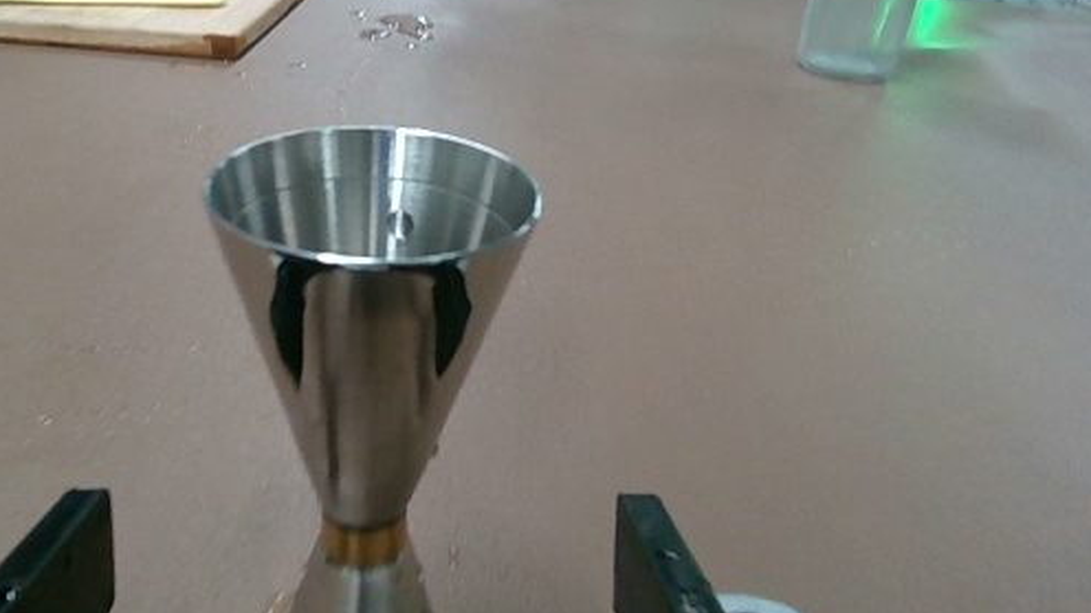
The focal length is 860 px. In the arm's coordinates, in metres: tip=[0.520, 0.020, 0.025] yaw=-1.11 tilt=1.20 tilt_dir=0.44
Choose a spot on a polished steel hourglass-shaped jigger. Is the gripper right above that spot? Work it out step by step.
Polished steel hourglass-shaped jigger: pixel (368, 398)
Going straight down, the gripper lands at: (367, 508)
Offset right in the image ≈ 0.001 m
Offset up in the image ≈ -0.027 m, ignoring height (the point only appears above the landing spot because of the viewpoint)
Image right, in the arm's axes = (cos(yaw), sin(yaw)) = (cos(-1.11), sin(-1.11)) = (0.445, -0.896)
Image up, in the arm's axes = (-sin(yaw), cos(yaw)) = (0.896, 0.445)
Move = offset right * image right + offset up * image up = 0.001 * (0.445, -0.896) + (-0.027) * (0.896, 0.445) = (-0.024, -0.013) m
Target = tip + move = (0.520, 0.020) + (-0.024, -0.013) = (0.496, 0.007) m
Distance to move = sqrt((-0.024)^2 + (-0.013)^2) = 0.027 m
Lined up (within 0.02 m)? 0.027 >= 0.02, so no
